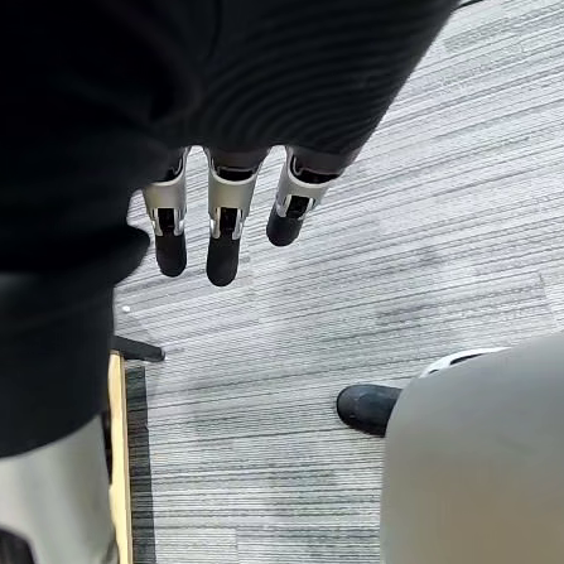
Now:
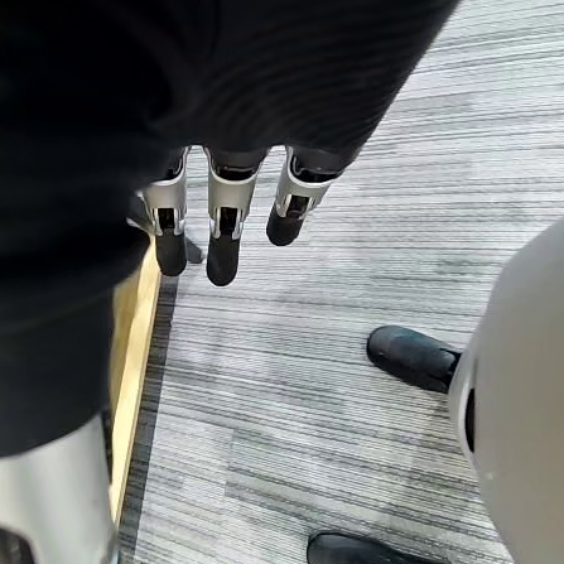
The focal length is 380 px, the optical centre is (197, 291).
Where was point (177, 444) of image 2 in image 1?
[181, 560]
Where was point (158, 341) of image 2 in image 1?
[138, 449]
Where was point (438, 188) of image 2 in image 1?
[357, 248]
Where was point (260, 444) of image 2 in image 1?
[265, 538]
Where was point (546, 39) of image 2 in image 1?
[410, 102]
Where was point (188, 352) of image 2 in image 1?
[171, 455]
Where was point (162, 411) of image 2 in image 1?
[158, 527]
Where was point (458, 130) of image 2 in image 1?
[359, 194]
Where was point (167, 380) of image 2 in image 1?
[156, 490]
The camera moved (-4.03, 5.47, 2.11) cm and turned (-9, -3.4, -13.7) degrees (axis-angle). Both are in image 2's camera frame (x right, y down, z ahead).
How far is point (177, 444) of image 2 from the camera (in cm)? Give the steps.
Match in image 1: (181, 560)
Lens distortion: small
Corrected for the turn = (181, 560) rotated by (9, 3.4, 13.7) degrees = (153, 471)
Parallax in y = 471 - 444 = 27 px
Pixels from centre = 471 - 291 = 180 px
Depth = (focal length * move down - pixels from centre * move ahead) / parallax = (380 * 5.47 - 180 * 2.11) / 27 = (2078.6 - 379.8) / 27 = 1698.8 / 27 = 62.9 cm
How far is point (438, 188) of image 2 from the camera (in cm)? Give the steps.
Match in image 1: (357, 248)
Lens distortion: small
Corrected for the turn = (357, 248) rotated by (9, 3.4, 13.7) degrees = (401, 229)
Parallax in y = 229 - 188 = 41 px
Pixels from centre = 229 - 291 = -62 px
Depth = (focal length * move down - pixels from centre * move ahead) / parallax = (380 * 5.47 - (-62) * 2.11) / 41 = (2078.6 - (-130.82)) / 41 = 2209.42 / 41 = 53.9 cm
